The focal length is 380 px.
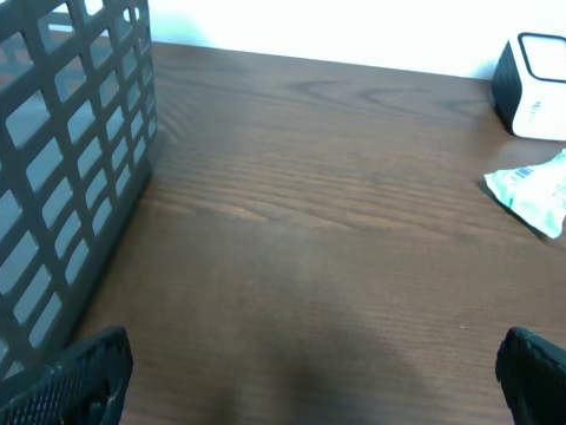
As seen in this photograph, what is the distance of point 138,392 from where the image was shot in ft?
0.71

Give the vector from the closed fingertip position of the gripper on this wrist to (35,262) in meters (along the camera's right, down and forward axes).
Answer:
(-0.124, -0.010, 0.097)

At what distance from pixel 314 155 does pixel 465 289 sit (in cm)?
19.0

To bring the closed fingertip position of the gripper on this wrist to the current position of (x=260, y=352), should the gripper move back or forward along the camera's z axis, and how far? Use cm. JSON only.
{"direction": "forward", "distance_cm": 14.1}

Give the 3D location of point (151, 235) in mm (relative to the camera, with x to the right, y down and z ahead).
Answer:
(-100, 18, 300)

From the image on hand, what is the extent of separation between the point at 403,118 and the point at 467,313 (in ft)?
0.87

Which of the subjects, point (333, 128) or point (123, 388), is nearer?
point (123, 388)

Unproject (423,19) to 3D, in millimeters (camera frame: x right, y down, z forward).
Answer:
(192, -263, 506)

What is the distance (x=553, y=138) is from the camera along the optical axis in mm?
429

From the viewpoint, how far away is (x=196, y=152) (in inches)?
14.89

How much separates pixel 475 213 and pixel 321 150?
16.0 cm

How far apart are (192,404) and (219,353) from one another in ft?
0.10

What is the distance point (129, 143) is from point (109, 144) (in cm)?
3.3

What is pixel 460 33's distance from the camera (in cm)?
51.2

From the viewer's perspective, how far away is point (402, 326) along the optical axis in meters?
0.25

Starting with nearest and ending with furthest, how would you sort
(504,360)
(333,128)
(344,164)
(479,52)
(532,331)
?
(504,360) → (532,331) → (344,164) → (333,128) → (479,52)

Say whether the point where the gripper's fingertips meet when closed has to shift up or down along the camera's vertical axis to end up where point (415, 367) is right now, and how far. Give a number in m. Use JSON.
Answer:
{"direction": "down", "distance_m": 0.062}

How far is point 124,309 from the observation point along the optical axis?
0.833 ft

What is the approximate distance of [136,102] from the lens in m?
0.29

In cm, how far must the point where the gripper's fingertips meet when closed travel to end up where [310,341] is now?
15.5

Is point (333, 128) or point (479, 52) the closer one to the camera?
point (333, 128)

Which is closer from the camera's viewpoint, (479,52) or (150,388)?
(150,388)

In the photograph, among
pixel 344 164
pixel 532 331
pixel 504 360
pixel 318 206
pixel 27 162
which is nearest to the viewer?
pixel 504 360

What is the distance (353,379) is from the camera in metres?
0.23

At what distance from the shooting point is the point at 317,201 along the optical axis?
33.6cm

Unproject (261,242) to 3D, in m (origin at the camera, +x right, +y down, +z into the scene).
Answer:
(-0.016, 0.023, 0.299)

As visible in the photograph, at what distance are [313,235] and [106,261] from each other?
152 mm
